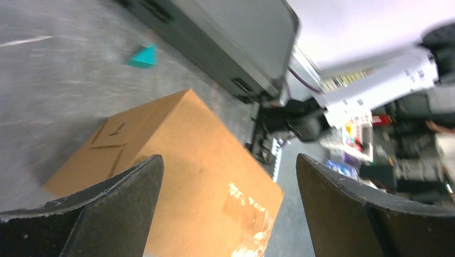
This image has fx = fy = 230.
Carrying the teal block near (142, 61) to the box near (220, 199) means a horizontal move to the right in the frame.
Pushing the teal block near (142, 61) to the box near (220, 199) moves it, in depth from the camera, closer
The teal block near (142, 61) is the target; the vertical direction the box near (220, 199) needs to travel in the image is up.
